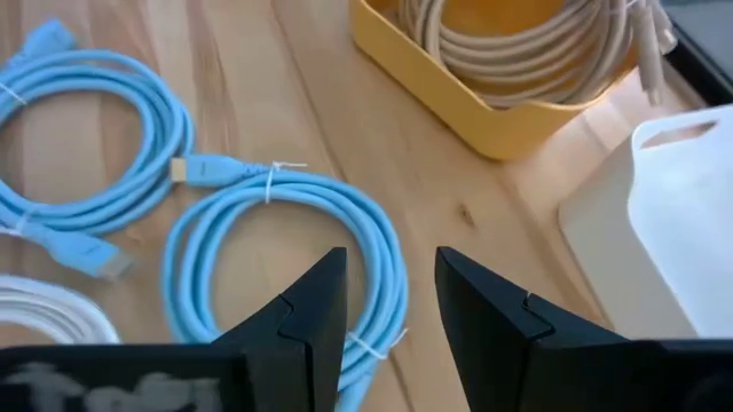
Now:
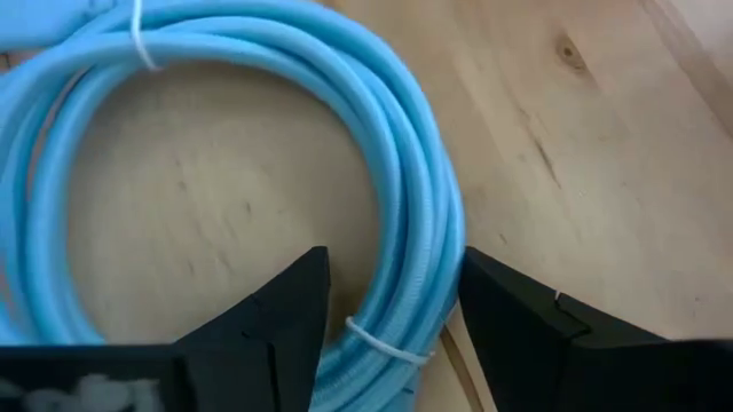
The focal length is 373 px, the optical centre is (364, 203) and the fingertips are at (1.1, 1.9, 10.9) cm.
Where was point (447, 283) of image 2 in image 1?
[399, 319]
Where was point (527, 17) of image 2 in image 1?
[445, 196]
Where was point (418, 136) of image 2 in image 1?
[388, 246]
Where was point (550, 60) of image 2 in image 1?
[455, 218]
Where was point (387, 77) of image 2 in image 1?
[375, 217]
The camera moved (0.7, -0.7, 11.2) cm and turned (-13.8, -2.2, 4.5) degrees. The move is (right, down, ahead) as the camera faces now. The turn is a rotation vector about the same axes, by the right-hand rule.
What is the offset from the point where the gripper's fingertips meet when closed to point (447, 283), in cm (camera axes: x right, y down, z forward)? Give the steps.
Same point in image 1: (399, 319)
Lens distortion: small
Corrected for the turn = (399, 319) rotated by (13.8, 2.2, -4.5) degrees = (417, 223)
Shift in y = 223 - 283 = -60 px
Pixels from centre = 223 - 203 = 20 px
Depth = (focal length * move down - pixels from centre * move ahead) / shift = (373 * (-0.7) - 20 * 11.2) / (-60) = (-261.1 - 224) / (-60) = -485.1 / (-60) = 8.1 cm
Right of the camera = (x - centre x) * depth / focal length = (447 - 364) * 8.1 / 373 = 1.8 cm
Down from the camera = (y - centre y) * depth / focal length = (283 - 203) * 8.1 / 373 = 1.7 cm
Offset = (right, down, depth) - fingertips = (1.8, 1.7, 8.1) - (1.1, 1.9, 10.9) = (0.7, -0.2, -2.8) cm
Between the fingers? maybe
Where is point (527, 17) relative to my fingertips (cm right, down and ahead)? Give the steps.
Same point in image 1: (445, 196)
Lens distortion: small
Corrected for the turn = (445, 196) rotated by (13.8, 2.2, -4.5) degrees = (459, 96)
Shift in y = 96 - 17 = 79 px
Pixels from centre = 96 - 203 = -107 px
Depth = (focal length * move down - pixels from centre * move ahead) / shift = (373 * (-0.7) - (-107) * 11.2) / 79 = (-261.1 - (-1198.4)) / 79 = 937.3 / 79 = 11.9 cm
Right of the camera = (x - centre x) * depth / focal length = (527 - 364) * 11.9 / 373 = 5.2 cm
Down from the camera = (y - centre y) * depth / focal length = (17 - 203) * 11.9 / 373 = -5.9 cm
Offset = (right, down, depth) - fingertips = (5.2, -5.9, 11.9) - (1.1, 1.9, 10.9) = (4.1, -7.8, 1.0) cm
Between the fingers? no
